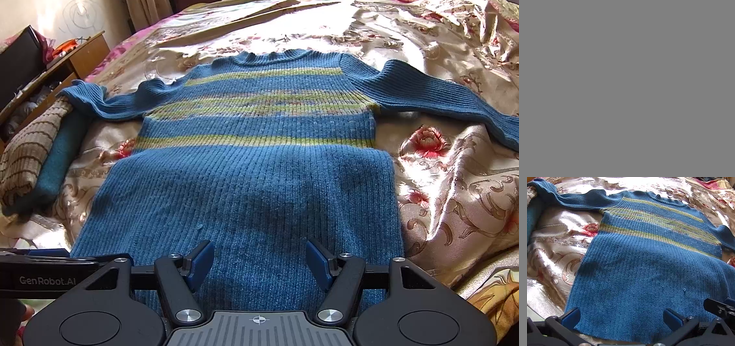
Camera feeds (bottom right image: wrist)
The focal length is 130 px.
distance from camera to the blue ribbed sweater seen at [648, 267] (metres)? About 0.209 m.
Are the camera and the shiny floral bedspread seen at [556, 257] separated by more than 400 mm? No.
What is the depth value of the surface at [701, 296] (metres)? About 0.185 m.
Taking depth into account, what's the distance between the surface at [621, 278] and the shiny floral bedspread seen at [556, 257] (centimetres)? About 12.8 cm.
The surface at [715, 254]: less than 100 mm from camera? No.
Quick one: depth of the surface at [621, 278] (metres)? About 0.198 m.
